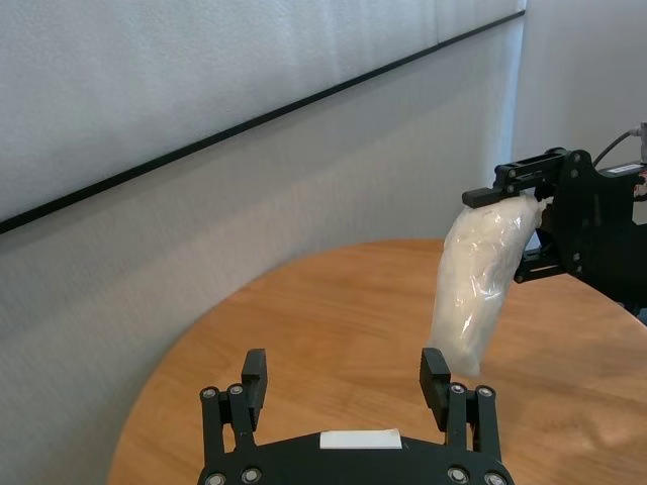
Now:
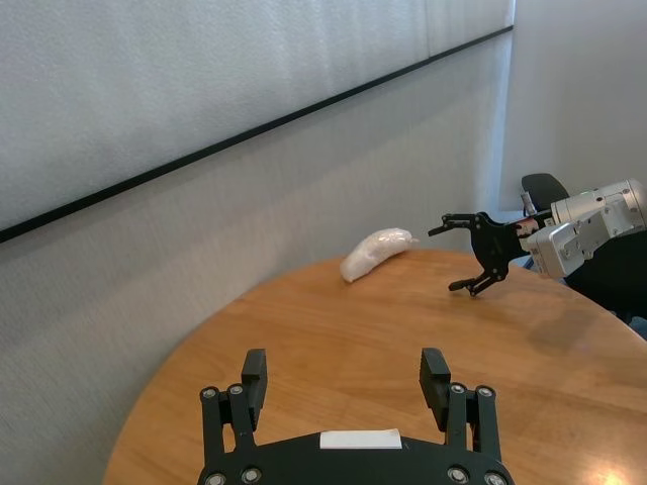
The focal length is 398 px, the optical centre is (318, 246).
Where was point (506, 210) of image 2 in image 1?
hidden
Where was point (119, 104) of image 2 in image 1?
[124, 92]
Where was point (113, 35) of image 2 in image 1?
[118, 22]
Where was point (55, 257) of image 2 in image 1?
[62, 245]
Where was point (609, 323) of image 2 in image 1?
[616, 315]
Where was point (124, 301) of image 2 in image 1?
[131, 289]
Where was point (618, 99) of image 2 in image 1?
[632, 86]
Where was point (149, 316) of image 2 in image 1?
[155, 304]
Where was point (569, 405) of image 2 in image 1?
[574, 396]
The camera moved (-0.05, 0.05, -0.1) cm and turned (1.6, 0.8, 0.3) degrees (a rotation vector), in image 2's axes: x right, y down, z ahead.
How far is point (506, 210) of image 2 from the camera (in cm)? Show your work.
Same point in image 1: hidden, so can't triangulate
Depth by eye ≈ 130.9 cm
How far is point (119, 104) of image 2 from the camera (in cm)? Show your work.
Same point in image 1: (124, 92)
Lens distortion: small
Without the rotation = (124, 92) rotated by (-1.6, -0.8, -0.3) degrees = (118, 105)
Shift in x = 118 - 119 = -1 px, too small to triangulate
Depth by eye ≈ 45.1 cm
